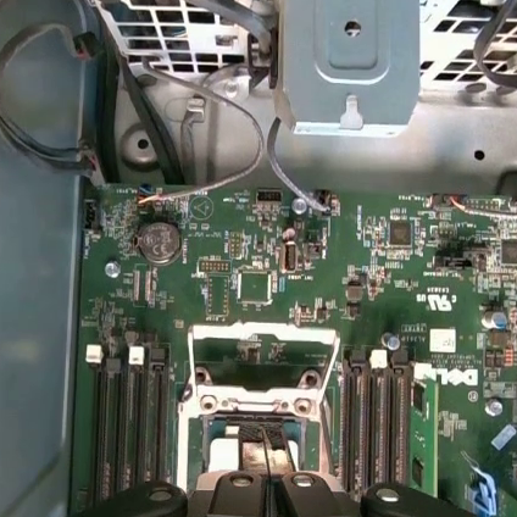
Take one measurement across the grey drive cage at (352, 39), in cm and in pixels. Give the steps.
Actual span ~ 5.0 cm
Endpoints: (279, 39), (420, 39)
Span in pixels = 420 - 279 = 141 px
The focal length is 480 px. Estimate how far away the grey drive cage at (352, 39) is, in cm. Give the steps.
Distance = focal length * actual span / span in pixels = 480 * 5.0 / 141 = 17.0 cm
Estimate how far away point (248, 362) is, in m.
0.244
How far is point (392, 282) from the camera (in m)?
0.246
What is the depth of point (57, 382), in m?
0.226
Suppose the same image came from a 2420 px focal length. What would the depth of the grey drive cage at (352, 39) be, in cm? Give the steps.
Distance = focal length * actual span / span in pixels = 2420 * 5.0 / 141 = 85.8 cm
